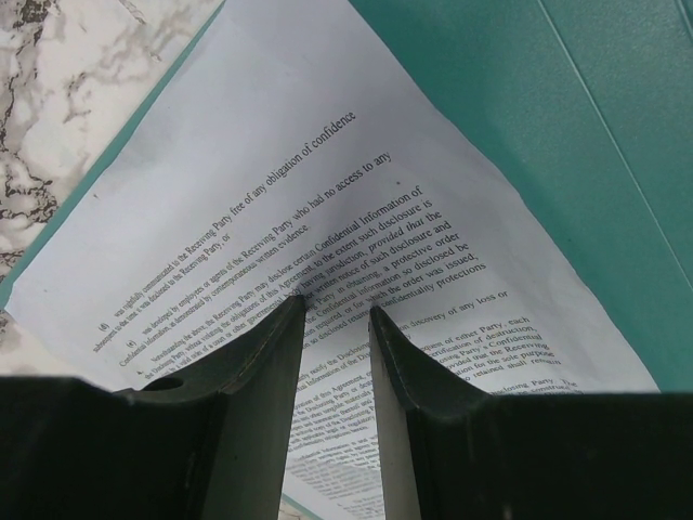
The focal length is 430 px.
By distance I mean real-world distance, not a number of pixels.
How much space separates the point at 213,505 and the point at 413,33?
103 mm

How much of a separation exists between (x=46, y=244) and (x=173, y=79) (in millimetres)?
95

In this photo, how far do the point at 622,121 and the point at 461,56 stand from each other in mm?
41

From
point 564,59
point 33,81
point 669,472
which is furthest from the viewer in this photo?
point 33,81

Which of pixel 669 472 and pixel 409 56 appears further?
pixel 409 56

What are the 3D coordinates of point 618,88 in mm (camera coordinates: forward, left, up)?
(96, -62, 40)

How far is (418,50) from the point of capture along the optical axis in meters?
0.099

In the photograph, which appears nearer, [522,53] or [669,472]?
[669,472]

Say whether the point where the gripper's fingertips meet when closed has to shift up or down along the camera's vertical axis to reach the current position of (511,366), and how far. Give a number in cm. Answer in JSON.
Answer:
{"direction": "down", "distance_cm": 1.9}

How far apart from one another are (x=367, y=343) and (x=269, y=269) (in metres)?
0.047

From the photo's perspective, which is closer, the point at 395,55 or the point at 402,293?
the point at 395,55

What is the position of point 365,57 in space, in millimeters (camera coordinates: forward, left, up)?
(102, -4, 50)

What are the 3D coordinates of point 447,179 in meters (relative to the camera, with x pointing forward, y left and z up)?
(0.117, -0.027, 0.024)

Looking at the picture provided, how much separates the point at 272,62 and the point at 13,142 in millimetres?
97

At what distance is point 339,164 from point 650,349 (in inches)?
4.73

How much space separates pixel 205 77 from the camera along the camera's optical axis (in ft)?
0.371

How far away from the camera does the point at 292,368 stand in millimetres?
137

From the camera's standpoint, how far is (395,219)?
12.6 cm

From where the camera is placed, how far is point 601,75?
95 mm

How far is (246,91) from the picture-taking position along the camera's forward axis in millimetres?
113

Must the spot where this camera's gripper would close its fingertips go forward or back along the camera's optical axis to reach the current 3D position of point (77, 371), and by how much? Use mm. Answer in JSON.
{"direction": "forward", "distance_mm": 64}

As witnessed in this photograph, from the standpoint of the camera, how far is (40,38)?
0.380 feet

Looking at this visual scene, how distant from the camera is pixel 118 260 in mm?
160

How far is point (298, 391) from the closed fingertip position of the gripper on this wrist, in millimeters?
54

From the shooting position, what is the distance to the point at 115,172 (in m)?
0.137

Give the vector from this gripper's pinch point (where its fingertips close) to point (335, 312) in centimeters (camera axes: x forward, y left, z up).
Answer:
(0.4, -0.1, 0.2)

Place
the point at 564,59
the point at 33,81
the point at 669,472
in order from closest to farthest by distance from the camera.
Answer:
the point at 669,472 → the point at 564,59 → the point at 33,81
